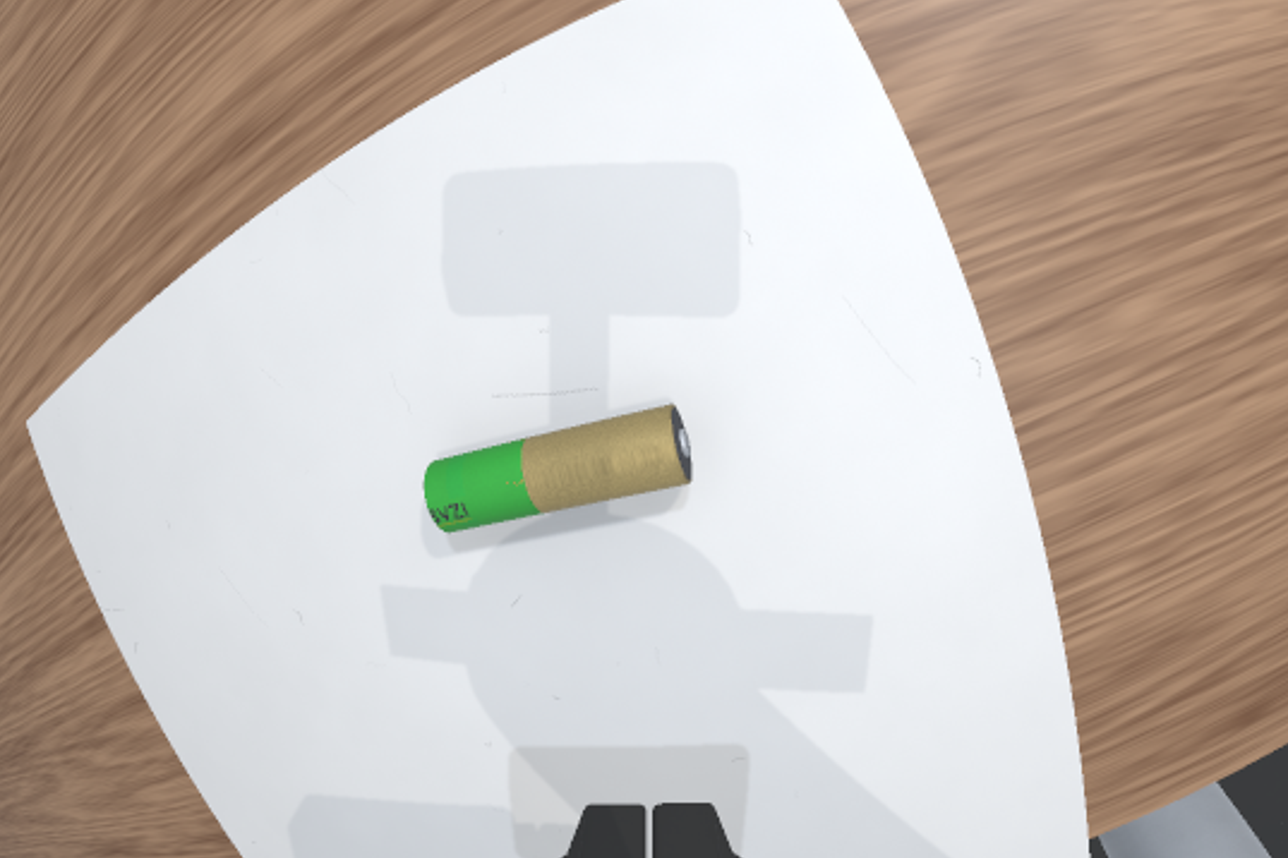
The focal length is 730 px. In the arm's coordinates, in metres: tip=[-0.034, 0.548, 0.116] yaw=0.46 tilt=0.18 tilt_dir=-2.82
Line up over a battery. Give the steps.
Battery: pixel (560, 470)
Where the gripper would land: (703, 647)
Error right in the image ≈ -0.035 m
Error up in the image ≈ 0.056 m
Image right, in the arm's axes = (cos(yaw), sin(yaw)) = (cos(0.46), sin(0.46)) = (0.896, 0.444)
Image up, in the arm's axes = (-sin(yaw), cos(yaw)) = (-0.444, 0.896)
Move = error right · image right + error up · image up = -0.035 · (0.896, 0.444) + 0.056 · (-0.444, 0.896) = (-0.056, 0.035) m
Goal = tip + move = (-0.034, 0.548) + (-0.056, 0.035) = (-0.090, 0.583) m
Distance to move = √((-0.056)² + 0.035²) = 0.066 m
Lined up to begin with (within 0.02 m)? 0.066 ≥ 0.02, so no
